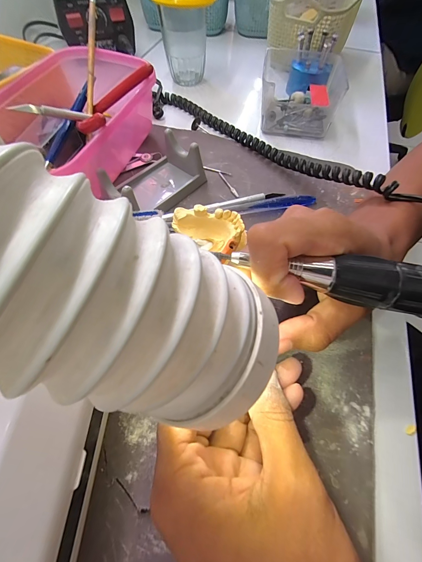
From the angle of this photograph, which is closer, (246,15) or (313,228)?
(313,228)

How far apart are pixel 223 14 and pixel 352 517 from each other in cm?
73.0

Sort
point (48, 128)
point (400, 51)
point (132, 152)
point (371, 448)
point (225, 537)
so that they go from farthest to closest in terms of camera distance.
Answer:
point (400, 51) > point (132, 152) > point (48, 128) > point (371, 448) > point (225, 537)

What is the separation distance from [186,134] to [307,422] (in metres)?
0.332

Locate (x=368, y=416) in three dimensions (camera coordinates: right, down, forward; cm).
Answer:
(10.4, 8.8, 17.7)

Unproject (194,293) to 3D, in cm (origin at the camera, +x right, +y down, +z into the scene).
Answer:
(-0.4, 0.3, 7.3)

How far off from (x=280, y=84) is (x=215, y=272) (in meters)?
0.409

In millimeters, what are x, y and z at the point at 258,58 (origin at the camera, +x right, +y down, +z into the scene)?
(91, -421, 504)

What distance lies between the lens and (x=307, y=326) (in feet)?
0.483

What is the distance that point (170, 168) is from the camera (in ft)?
0.992

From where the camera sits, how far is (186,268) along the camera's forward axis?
0.253 feet

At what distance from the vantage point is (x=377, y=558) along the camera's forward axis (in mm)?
145

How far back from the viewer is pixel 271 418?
127mm

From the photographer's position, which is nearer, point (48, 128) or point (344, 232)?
point (344, 232)

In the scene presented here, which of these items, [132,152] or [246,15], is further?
[246,15]

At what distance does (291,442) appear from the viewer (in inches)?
4.69

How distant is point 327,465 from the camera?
0.165 m

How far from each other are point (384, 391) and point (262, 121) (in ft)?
1.049

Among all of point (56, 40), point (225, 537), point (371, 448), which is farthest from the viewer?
point (56, 40)

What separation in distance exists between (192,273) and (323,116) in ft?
1.216

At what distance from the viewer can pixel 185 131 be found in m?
0.343

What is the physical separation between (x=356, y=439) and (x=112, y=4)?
23.38 inches

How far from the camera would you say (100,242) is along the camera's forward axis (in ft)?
0.201
